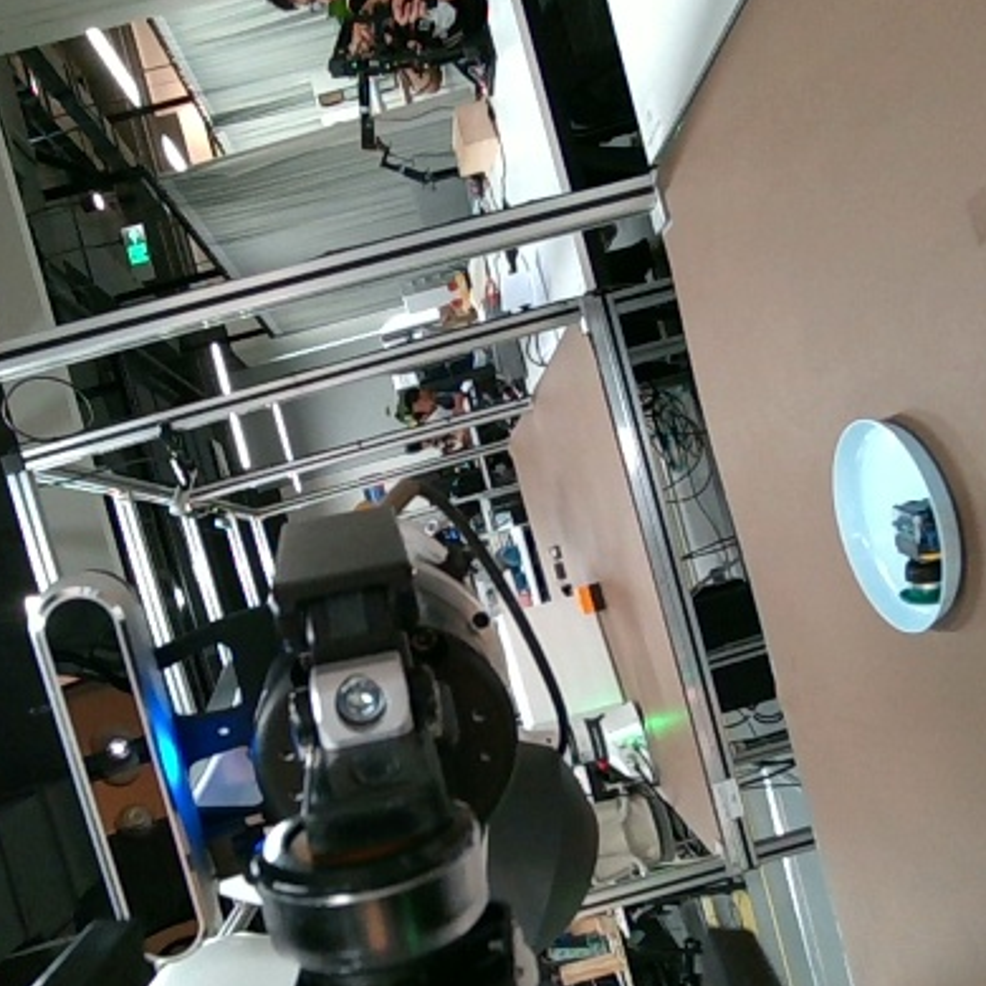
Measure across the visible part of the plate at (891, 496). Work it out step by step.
Physical span ≈ 18.1 cm
Opposite edges: (863, 421), (932, 628)
Apparent span = √((932 − 863)² + (628 − 421)²) = 218 px
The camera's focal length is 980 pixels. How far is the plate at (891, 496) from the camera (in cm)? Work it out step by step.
Depth = focal length × physical span ÷ apparent span = 980 × 18.1 ÷ 218 = 81.4 cm
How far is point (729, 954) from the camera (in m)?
0.138
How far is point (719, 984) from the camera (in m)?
0.134
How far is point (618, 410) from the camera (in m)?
2.049
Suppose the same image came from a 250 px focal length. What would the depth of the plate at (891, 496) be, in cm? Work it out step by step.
Depth = focal length × physical span ÷ apparent span = 250 × 18.1 ÷ 218 = 20.8 cm
